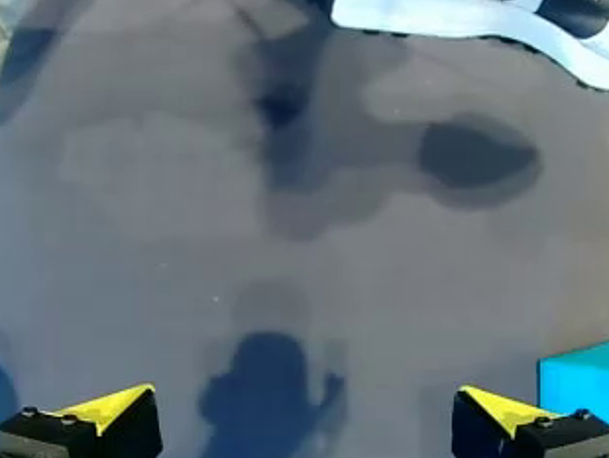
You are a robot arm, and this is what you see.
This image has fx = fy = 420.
As far as I can tell, point <246, 451> is 35 centimetres from the camera.
Straight-line distance, point <539, 95> to point <268, 252>: 40 centimetres.
The distance between the lens and point <83, 354> is 36 centimetres.
